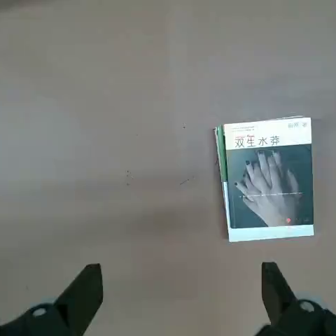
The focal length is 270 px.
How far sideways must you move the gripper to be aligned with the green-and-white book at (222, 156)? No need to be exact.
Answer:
right 5 centimeters
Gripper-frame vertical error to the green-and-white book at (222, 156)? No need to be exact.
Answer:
up 3 centimeters
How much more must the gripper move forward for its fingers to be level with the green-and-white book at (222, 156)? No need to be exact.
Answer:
40 centimeters
